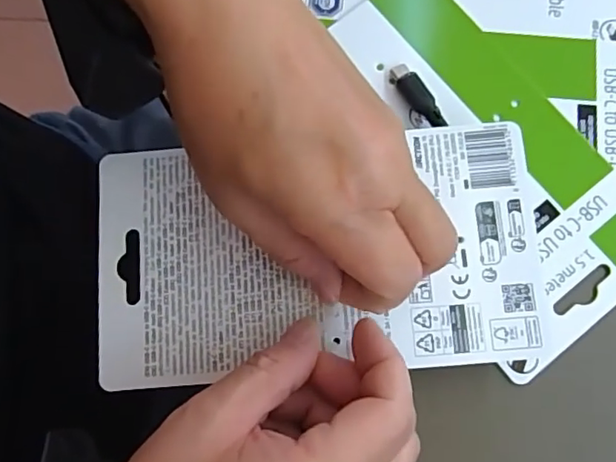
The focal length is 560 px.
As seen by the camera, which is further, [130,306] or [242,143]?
[130,306]

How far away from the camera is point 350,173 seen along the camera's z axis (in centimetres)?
17.0

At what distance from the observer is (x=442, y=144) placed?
24.0cm

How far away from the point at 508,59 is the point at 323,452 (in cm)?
20.5

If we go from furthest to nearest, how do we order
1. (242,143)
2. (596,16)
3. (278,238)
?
(596,16)
(278,238)
(242,143)

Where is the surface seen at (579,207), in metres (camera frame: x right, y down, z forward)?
(0.121, -0.010, 0.247)

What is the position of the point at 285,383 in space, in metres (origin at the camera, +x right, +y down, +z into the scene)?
(-0.008, 0.054, 0.195)

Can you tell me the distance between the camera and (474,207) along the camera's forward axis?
0.232m

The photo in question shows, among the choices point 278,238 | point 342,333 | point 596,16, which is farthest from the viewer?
point 596,16

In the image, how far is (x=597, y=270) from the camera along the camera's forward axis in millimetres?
240

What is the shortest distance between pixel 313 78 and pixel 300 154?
2.7 cm

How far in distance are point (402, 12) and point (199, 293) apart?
16.6cm

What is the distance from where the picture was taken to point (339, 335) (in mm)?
222

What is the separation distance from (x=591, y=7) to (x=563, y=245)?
0.121 m

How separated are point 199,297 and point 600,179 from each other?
184 mm

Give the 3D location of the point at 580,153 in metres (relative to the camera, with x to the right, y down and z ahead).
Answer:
(0.124, -0.035, 0.255)

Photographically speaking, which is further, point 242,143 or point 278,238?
point 278,238

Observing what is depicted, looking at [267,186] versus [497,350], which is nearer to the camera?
[267,186]

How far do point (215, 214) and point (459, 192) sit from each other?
10.3cm

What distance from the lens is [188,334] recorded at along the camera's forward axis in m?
0.227

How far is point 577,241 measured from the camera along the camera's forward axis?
243 mm

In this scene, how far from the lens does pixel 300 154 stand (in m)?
0.168

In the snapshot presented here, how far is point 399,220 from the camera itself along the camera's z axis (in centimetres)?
18.0
